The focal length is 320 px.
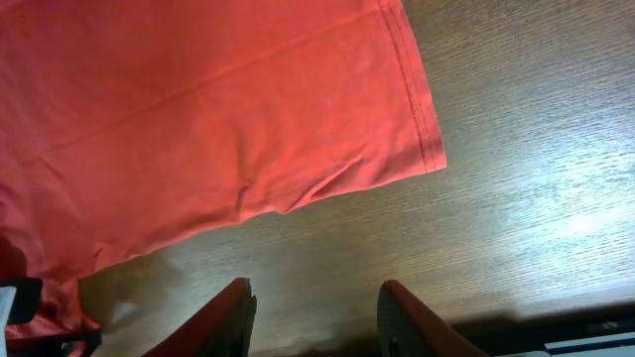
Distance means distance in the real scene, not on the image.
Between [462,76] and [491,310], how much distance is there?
0.205m

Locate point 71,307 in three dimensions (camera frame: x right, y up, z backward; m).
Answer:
(-0.276, -0.148, -0.362)

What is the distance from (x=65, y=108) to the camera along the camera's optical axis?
28.7 cm

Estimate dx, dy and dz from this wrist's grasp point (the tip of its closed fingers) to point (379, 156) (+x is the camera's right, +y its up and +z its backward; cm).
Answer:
(5.1, 5.2, -15.6)

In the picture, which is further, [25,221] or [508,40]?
[25,221]

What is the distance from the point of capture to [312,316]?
1.053 feet

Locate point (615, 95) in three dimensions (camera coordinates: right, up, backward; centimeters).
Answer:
(20.0, 5.4, -21.2)

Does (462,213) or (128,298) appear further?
(128,298)

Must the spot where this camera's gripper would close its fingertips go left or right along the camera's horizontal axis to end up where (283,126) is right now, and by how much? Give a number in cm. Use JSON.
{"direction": "left", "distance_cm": 2.5}

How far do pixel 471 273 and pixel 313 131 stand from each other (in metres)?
0.181

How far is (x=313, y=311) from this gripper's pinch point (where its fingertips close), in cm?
24.4

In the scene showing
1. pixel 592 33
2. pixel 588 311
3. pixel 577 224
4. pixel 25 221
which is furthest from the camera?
pixel 25 221

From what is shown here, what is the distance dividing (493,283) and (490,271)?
1.3 cm

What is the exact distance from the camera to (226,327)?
72mm

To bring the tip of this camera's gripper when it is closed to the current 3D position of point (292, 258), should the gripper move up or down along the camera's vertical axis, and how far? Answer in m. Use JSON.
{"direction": "down", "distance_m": 0.041}

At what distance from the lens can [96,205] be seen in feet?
1.039

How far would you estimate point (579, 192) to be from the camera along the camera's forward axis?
23.6 centimetres

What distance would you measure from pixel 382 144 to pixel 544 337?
0.217 meters

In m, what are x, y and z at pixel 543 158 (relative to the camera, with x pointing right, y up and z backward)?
(0.166, 0.014, -0.232)

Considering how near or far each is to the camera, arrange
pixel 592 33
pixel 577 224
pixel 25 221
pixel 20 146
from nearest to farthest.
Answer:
pixel 592 33 → pixel 577 224 → pixel 20 146 → pixel 25 221

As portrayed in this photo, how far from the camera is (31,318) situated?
31.2cm

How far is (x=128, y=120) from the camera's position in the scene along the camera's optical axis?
0.279 metres

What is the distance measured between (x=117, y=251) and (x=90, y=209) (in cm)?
5.0

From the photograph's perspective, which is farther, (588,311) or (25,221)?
(25,221)

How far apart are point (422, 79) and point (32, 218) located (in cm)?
40.7

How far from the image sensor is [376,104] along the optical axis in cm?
23.9

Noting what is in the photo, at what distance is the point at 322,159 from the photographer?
0.853 feet
